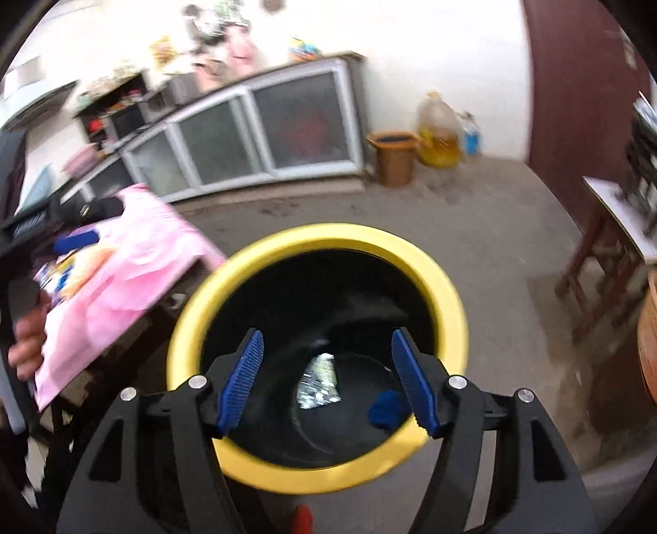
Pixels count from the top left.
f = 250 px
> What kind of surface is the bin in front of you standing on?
A grey floor
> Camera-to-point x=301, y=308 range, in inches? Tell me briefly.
Maybe 13.6 inches.
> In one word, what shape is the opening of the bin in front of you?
Round
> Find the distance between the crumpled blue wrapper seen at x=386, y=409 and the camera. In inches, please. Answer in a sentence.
I'd estimate 12.8 inches.
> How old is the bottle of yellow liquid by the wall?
Can't tell from the photo
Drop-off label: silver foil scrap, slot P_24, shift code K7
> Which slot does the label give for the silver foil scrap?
Slot P_24
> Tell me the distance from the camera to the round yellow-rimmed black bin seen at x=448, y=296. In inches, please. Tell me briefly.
Close to 7.5 inches.
